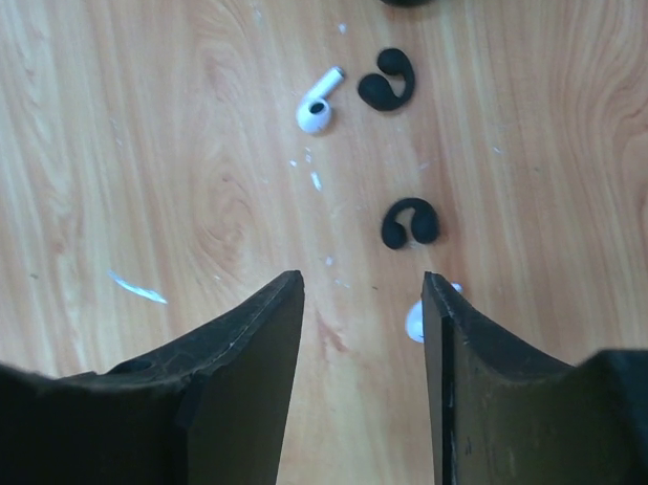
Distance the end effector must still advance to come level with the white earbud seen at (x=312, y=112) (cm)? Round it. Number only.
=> 9
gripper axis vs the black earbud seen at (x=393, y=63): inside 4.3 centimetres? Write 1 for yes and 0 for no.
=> 1
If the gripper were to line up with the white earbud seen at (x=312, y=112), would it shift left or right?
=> left
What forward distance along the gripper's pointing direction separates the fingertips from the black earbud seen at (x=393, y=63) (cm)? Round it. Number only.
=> 10
